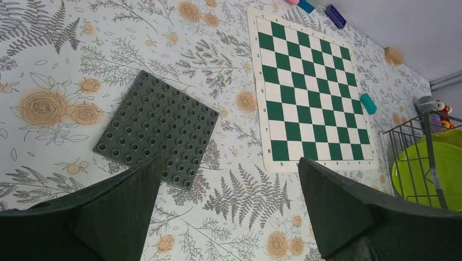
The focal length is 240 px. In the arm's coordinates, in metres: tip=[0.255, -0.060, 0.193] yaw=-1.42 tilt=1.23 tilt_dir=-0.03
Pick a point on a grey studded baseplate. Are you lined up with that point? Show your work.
Grey studded baseplate: pixel (160, 124)
Spot straight below the gripper: (162, 185)
Gap right in the picture ~ -0.012 m
Gap up in the picture ~ 0.079 m
Picture right, in the arm's axes = (cos(yaw), sin(yaw)) = (cos(-1.42), sin(-1.42)) = (0.150, -0.989)
Picture up, in the arm's axes = (-sin(yaw), cos(yaw)) = (0.989, 0.150)
Move = gap right * picture right + gap up * picture up = -0.012 * (0.150, -0.989) + 0.079 * (0.989, 0.150) = (0.076, 0.024) m
Target = tip + move = (0.255, -0.060) + (0.076, 0.024) = (0.331, -0.036) m
Length of the move = sqrt(0.076**2 + 0.024**2) = 0.080 m
Lined up (within 0.02 m)? 0.080 >= 0.02, so no
